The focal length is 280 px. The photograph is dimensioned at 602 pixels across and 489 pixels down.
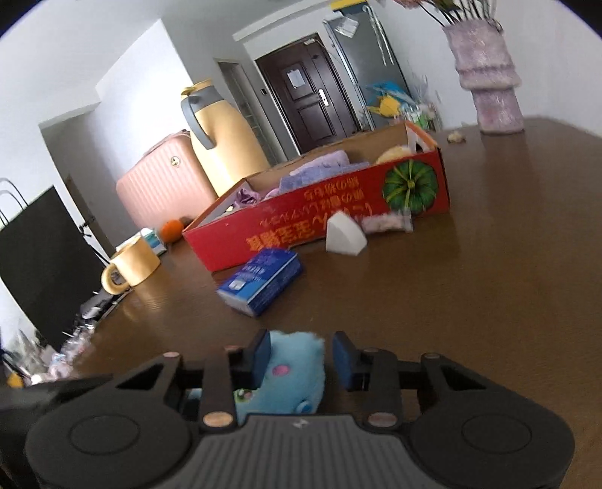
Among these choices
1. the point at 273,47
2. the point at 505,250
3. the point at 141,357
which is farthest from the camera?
the point at 273,47

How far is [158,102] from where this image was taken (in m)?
2.36

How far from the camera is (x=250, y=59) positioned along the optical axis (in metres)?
3.65

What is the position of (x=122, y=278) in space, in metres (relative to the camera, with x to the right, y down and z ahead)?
(-0.394, 0.016, 0.521)

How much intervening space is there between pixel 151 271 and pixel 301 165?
14.65 inches

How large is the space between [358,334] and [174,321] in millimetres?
234

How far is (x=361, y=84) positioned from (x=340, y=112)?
174.4cm

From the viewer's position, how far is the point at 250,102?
353.9cm

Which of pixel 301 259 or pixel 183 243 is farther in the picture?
pixel 183 243

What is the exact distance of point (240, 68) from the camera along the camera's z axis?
3.26 meters

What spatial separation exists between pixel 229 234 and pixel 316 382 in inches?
9.71

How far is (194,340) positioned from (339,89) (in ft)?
15.35

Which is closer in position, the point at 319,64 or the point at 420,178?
the point at 420,178

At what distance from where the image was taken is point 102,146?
277.4 centimetres

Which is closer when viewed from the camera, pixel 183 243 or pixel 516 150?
pixel 516 150

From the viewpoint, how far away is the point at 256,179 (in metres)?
0.52

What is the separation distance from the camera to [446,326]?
158mm

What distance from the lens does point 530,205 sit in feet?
0.67

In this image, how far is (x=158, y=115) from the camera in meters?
2.46

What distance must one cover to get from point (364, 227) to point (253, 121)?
391.9cm

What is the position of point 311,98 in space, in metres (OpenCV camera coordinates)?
(0.152, -2.847, 3.976)

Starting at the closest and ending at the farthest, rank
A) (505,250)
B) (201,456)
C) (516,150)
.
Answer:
1. (201,456)
2. (505,250)
3. (516,150)

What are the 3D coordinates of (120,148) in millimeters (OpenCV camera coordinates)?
(-2309, -1567, 2760)
